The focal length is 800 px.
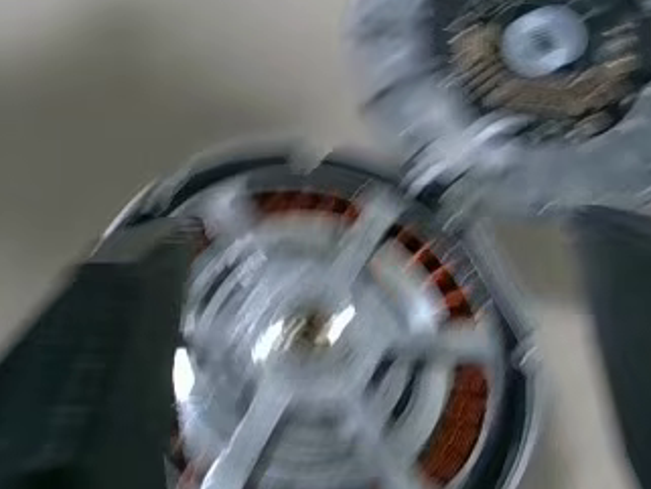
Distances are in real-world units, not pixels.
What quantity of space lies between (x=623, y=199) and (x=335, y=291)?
6.8cm

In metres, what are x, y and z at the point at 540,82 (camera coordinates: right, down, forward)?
(0.051, -0.039, 0.189)

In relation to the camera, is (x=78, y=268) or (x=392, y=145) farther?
(x=392, y=145)

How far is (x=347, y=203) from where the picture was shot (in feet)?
0.591

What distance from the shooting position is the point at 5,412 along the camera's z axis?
0.222ft

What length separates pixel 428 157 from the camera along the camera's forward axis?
0.181 meters

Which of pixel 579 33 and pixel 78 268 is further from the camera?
pixel 579 33

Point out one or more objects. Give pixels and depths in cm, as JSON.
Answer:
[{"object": "spoked rotor", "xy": [311, 366], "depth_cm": 16.2}]

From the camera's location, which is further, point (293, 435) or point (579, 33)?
point (579, 33)

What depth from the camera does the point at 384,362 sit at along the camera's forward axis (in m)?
0.165

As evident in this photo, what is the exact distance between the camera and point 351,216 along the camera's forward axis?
0.179 metres

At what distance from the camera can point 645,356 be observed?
0.283 feet

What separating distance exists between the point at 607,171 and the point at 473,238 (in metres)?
0.034

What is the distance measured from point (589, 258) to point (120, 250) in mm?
56

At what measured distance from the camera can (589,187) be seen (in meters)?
0.182

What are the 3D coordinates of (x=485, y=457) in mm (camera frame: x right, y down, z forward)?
(30, 40, 160)

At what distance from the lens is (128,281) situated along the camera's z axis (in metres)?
0.081
